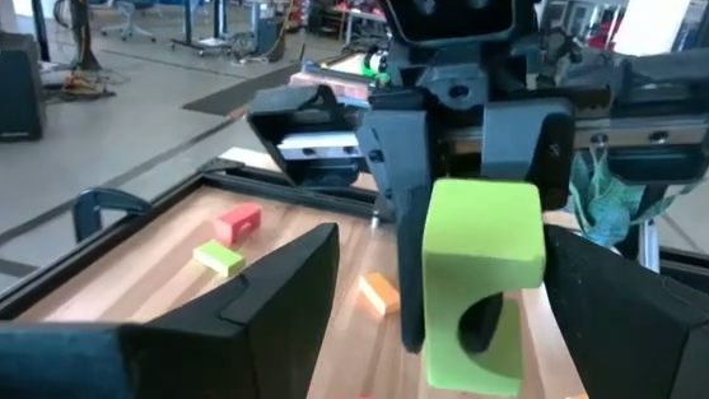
- From the image, estimate how long the red cube really is. Tell me briefly.
- 7.0 cm end to end.
- Planning a pinch grasp on the red cube: how wide is it? Tell me briefly.
- Maybe 4.5 cm.
- The yellow-green block at (x=484, y=237) or the orange block at (x=382, y=295), which one's closer? Tell me briefly.
- Looks like the yellow-green block.
- From the camera, how far is the red cube? Tell me briefly.
- It's about 58.1 cm away.
